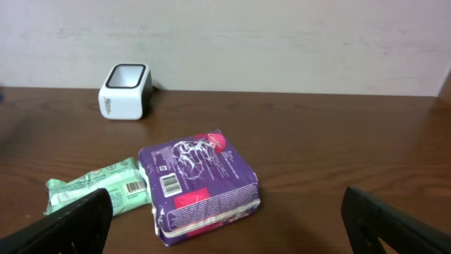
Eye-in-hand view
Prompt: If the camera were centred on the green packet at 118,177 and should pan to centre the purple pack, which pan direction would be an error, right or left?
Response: Left

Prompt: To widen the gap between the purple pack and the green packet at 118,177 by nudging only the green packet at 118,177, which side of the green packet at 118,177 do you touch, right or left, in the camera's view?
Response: Right

